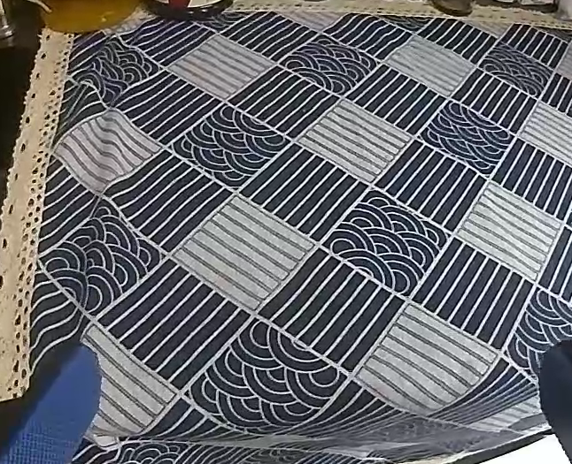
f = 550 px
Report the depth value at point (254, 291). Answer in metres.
0.372 metres.
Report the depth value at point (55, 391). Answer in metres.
0.097 metres.
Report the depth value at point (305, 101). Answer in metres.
0.485 metres.
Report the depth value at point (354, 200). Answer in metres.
0.424 metres.
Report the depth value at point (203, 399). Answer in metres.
0.324 metres.
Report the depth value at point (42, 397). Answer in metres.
0.092 metres.
